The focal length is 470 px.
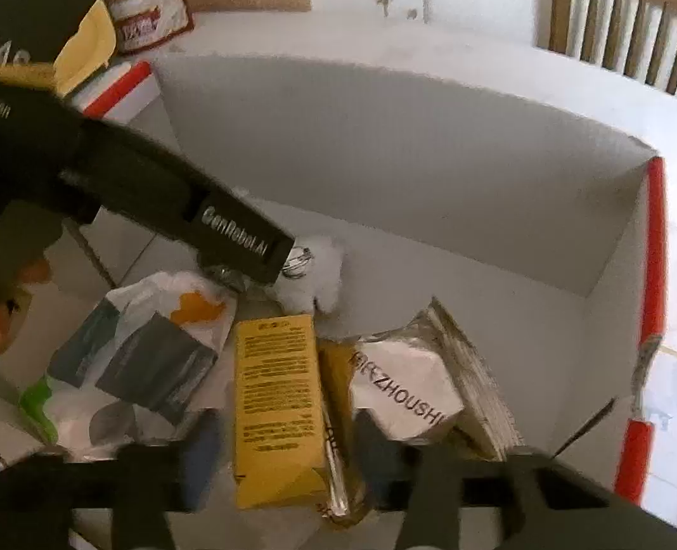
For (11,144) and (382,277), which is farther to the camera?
(382,277)

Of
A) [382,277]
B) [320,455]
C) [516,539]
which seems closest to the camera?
[516,539]

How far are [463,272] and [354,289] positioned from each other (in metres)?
0.063

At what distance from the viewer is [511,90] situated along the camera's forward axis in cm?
37.3

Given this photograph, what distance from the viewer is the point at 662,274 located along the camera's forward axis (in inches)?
5.20

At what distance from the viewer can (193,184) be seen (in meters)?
0.120

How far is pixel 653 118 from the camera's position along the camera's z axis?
34.6cm

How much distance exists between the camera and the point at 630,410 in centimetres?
11.5

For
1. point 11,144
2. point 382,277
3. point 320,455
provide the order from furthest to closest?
point 382,277, point 320,455, point 11,144

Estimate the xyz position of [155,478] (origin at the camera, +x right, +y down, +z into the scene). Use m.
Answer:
(-0.031, 0.035, 0.073)

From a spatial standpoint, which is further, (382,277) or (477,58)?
(477,58)

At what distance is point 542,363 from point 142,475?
20.8cm

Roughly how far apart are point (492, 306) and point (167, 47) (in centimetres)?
46.8

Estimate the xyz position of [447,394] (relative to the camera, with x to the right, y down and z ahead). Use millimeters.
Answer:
(43, 46, 180)

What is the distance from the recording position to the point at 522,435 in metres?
0.205

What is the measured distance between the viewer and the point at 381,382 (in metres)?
0.182

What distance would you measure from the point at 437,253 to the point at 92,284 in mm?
205

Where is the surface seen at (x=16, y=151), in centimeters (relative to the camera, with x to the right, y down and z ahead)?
(-7.2, -3.0, 8.7)

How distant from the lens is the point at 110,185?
10.4 centimetres

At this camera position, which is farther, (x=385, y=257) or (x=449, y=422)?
(x=385, y=257)

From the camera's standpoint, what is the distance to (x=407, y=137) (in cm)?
22.6

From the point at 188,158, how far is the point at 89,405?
187 millimetres

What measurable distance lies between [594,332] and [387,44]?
35.4cm
